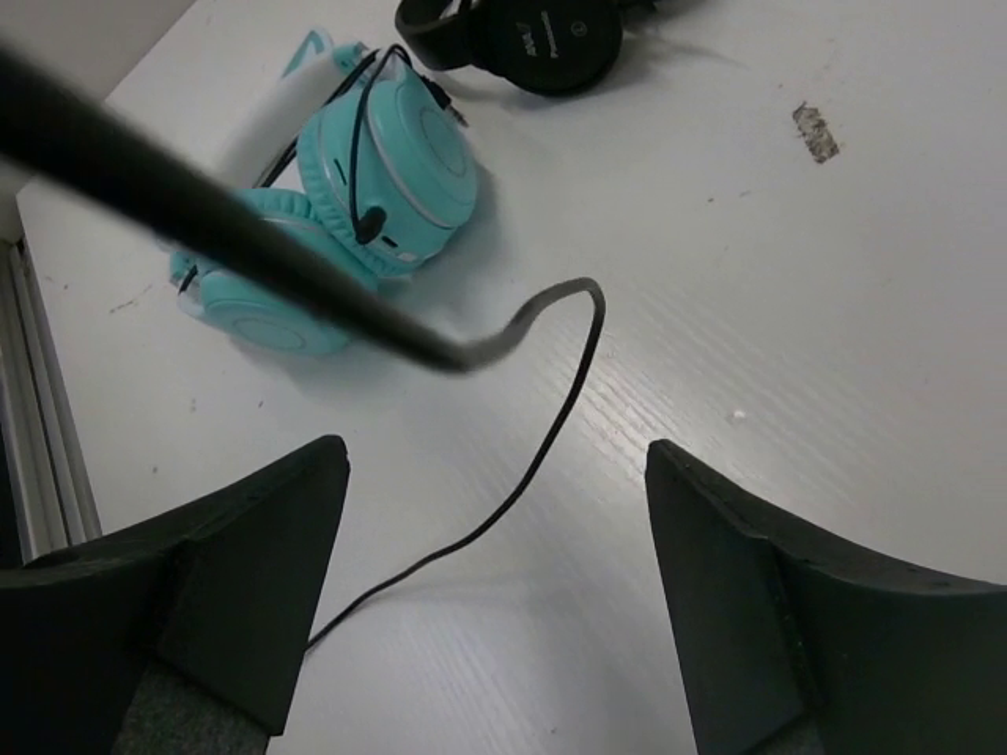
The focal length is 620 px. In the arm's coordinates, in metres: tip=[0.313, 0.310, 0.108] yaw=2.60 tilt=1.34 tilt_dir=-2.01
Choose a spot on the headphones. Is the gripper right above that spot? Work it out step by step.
Headphones: pixel (554, 47)
Going straight down, the gripper lands at: (607, 525)
Gap right in the image ≈ 0.001 m
Gap up in the image ≈ 0.210 m
Image right, in the arm's axes = (cos(yaw), sin(yaw)) = (cos(2.60), sin(2.60)) = (-0.857, 0.516)
Image up, in the arm's axes = (-sin(yaw), cos(yaw)) = (-0.516, -0.857)
Move = gap right × image right + gap up × image up = 0.001 × (-0.857, 0.516) + 0.210 × (-0.516, -0.857) = (-0.109, -0.179) m
New position = tip + move = (0.313, 0.310) + (-0.109, -0.179) = (0.204, 0.131) m
Distance to move = √((-0.109)² + (-0.179)²) = 0.210 m
Lined up (within 0.02 m)? 0.210 ≥ 0.02, so no
